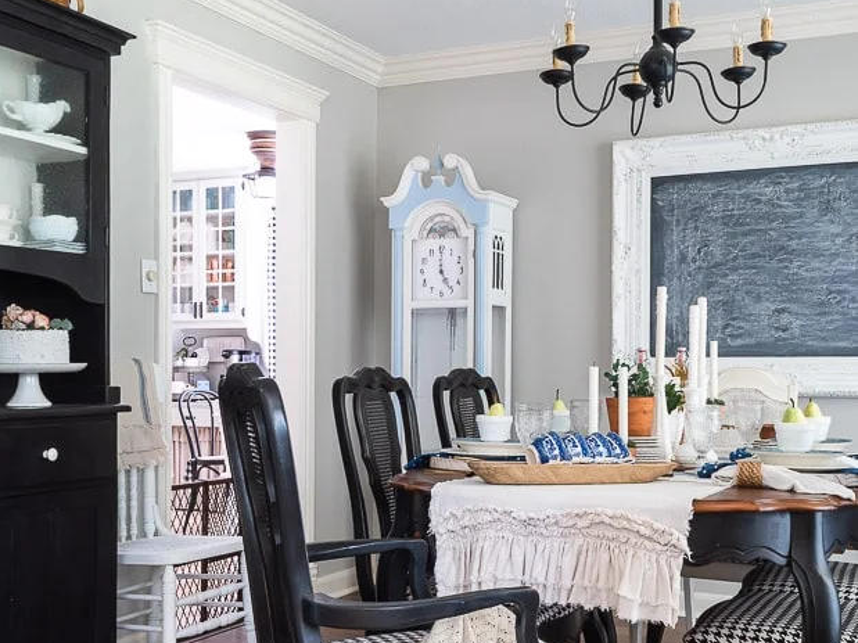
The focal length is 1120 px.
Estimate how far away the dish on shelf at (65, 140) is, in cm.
323.2
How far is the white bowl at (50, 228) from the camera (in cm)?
317.8
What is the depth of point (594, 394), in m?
2.859
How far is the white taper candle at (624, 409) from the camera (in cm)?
285.5
